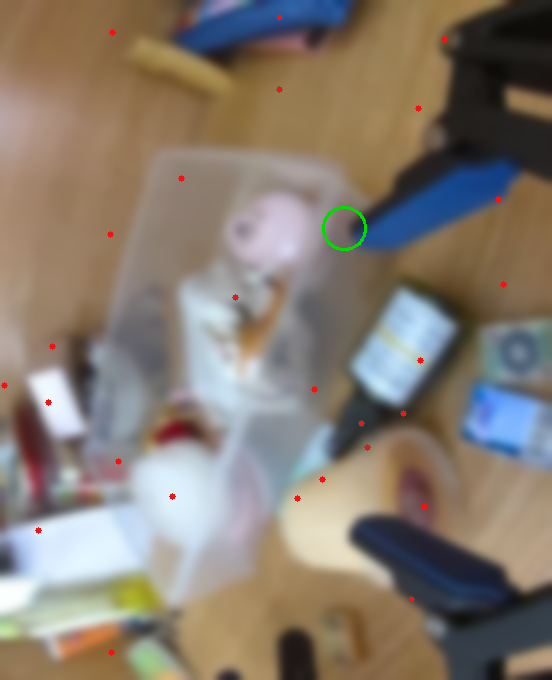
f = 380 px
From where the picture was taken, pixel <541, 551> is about 5 inches away.
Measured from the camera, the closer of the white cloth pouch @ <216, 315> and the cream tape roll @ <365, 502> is the cream tape roll.
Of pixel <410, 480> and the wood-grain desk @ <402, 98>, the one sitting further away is the wood-grain desk @ <402, 98>.
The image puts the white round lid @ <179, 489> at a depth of 8 inches.
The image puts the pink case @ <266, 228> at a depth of 8 inches.
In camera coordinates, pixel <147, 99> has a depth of 12 inches.
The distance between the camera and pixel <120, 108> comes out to 11 inches.
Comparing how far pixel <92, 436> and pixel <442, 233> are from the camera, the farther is pixel <92, 436>.
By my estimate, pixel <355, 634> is 7 inches from the camera.
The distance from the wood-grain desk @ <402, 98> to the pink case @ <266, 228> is 5 inches.
